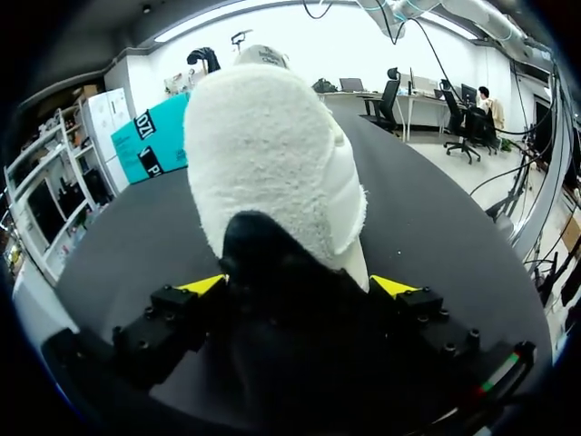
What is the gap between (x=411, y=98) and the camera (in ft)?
6.85

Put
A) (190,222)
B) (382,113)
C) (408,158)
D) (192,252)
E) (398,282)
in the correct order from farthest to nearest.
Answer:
(382,113), (408,158), (190,222), (192,252), (398,282)

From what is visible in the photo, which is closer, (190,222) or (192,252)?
(192,252)

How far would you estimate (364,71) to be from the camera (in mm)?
2329

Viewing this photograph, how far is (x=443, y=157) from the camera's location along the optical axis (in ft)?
6.33

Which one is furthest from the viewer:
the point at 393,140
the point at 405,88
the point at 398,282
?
the point at 405,88

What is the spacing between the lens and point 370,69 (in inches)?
90.26

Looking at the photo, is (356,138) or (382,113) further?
(382,113)

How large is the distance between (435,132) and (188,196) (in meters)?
4.26

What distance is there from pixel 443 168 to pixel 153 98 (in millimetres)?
4887

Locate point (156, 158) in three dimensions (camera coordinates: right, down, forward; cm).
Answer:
(-31.8, -12.7, 34.4)

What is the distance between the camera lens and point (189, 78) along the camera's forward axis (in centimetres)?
232.4

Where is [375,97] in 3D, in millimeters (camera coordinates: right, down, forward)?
(1114, -1602, 2121)

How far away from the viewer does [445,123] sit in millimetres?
2519

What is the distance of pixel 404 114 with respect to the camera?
254.8 centimetres

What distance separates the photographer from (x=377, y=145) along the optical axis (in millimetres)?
302

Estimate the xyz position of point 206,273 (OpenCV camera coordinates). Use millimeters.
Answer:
(-70, 48, 136)

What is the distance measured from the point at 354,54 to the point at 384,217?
337.1 cm

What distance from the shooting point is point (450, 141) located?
2408 millimetres

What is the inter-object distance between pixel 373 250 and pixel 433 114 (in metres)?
4.00

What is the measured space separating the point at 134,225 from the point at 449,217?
398mm

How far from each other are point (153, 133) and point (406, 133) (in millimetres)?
3292

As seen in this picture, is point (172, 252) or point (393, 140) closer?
point (172, 252)
